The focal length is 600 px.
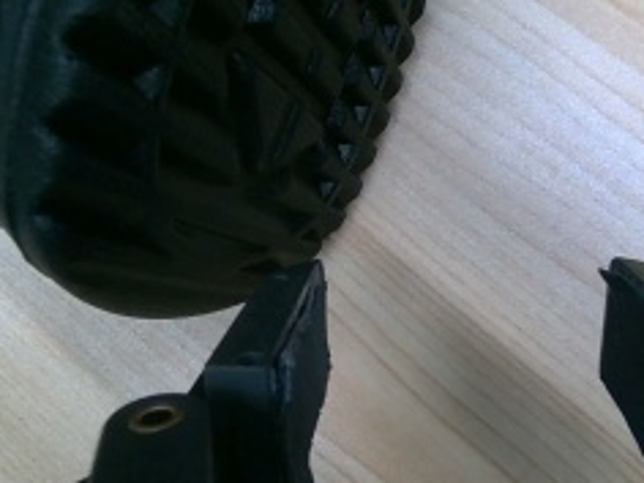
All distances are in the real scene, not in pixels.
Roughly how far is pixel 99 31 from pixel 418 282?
9.3cm

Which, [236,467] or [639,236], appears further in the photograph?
[639,236]

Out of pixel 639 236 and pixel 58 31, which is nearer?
pixel 58 31

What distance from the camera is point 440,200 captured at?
146mm

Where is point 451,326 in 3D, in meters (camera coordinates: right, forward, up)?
(0.032, 0.140, -0.021)

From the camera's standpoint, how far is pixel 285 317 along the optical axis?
3.19 inches

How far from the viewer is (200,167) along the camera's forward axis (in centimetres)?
9.4

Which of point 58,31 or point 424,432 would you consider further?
point 424,432

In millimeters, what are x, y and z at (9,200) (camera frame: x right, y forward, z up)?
(-31, 66, 4)

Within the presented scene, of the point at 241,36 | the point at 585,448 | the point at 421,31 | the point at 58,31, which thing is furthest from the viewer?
the point at 421,31

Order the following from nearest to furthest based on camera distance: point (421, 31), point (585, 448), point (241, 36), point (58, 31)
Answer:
1. point (58, 31)
2. point (241, 36)
3. point (585, 448)
4. point (421, 31)

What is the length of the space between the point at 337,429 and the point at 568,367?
0.058m

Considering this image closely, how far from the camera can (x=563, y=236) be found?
0.459ft

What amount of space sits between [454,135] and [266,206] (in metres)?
0.067

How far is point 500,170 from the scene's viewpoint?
14.5 centimetres

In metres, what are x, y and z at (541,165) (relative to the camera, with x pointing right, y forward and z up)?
(0.055, 0.143, 0.019)

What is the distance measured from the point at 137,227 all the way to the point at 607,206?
10.9 centimetres

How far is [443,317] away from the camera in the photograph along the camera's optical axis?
141 millimetres

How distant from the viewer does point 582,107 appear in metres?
0.144

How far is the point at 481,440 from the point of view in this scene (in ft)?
0.443

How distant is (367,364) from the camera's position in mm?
142

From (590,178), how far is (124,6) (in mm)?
114

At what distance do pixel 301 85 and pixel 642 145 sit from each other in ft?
0.293
